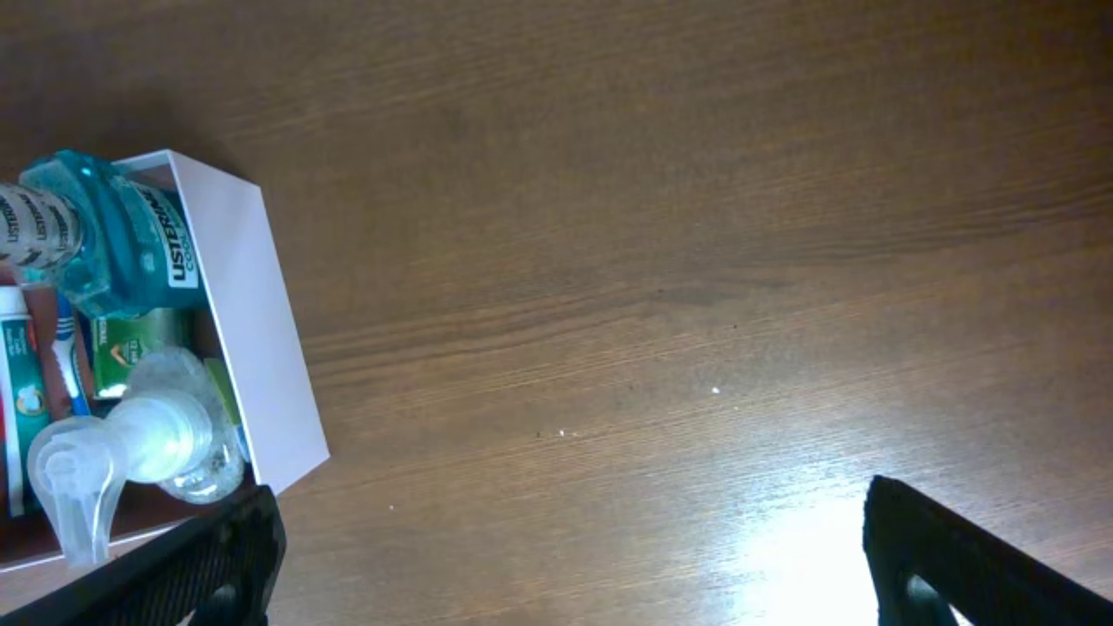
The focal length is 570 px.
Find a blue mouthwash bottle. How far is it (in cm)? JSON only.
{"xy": [94, 233], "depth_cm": 24.5}
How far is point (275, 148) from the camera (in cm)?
38.0
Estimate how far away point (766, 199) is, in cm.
38.5
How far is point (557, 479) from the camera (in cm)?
38.6
